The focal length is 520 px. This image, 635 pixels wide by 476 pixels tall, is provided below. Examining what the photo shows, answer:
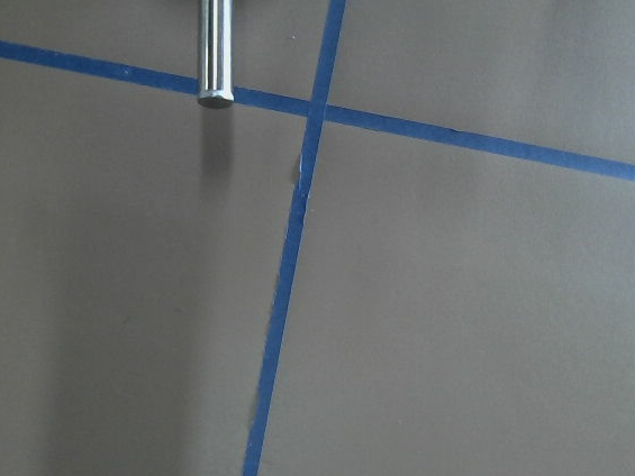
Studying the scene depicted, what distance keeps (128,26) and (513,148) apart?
9.82 inches

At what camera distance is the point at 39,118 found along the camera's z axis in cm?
31.2

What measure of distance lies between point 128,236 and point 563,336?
0.284m

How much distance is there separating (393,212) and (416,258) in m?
0.033

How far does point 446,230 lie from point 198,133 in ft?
0.547

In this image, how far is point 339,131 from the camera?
0.325 m

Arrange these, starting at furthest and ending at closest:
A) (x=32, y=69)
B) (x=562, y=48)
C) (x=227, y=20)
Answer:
(x=562, y=48) → (x=32, y=69) → (x=227, y=20)

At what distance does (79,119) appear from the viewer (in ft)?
1.028

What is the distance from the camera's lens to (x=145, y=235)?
1.045ft

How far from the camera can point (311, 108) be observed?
0.323 meters

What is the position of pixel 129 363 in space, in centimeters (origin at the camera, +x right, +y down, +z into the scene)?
(-11.7, 7.8, 32.0)

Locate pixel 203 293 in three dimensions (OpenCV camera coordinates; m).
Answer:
(-0.071, 0.035, 0.322)

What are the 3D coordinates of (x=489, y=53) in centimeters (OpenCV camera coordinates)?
(10.8, -11.6, 32.9)

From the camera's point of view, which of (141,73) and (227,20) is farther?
(141,73)

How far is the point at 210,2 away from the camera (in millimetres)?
269

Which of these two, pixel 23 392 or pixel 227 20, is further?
pixel 23 392

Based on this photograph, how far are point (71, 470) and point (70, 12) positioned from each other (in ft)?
0.923

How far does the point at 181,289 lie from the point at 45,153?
116 mm

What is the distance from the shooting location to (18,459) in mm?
317

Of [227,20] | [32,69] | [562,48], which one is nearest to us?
[227,20]

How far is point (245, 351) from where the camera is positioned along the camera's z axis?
12.80 inches

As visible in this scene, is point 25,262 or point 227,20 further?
point 25,262

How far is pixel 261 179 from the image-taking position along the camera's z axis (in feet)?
1.057
